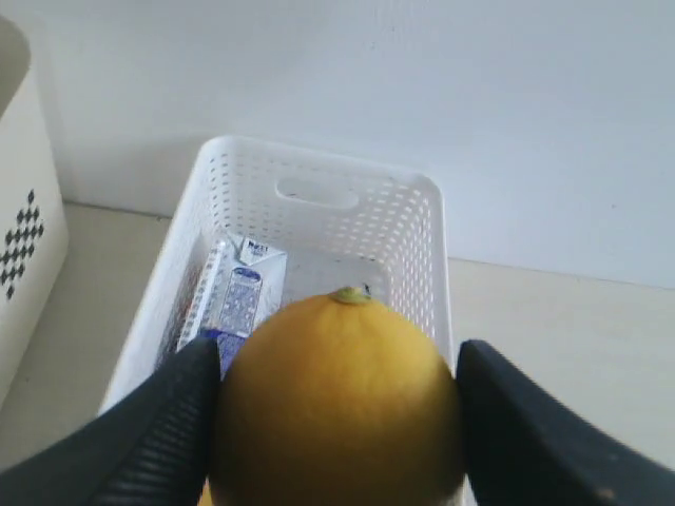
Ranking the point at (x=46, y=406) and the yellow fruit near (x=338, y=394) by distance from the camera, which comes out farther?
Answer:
the point at (x=46, y=406)
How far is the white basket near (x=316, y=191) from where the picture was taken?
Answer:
336 millimeters
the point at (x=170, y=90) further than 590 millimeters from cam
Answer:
no
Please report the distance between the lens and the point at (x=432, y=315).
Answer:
271 millimeters
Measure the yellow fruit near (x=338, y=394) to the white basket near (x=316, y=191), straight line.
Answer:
250 millimeters
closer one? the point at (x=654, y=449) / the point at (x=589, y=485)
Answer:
the point at (x=589, y=485)
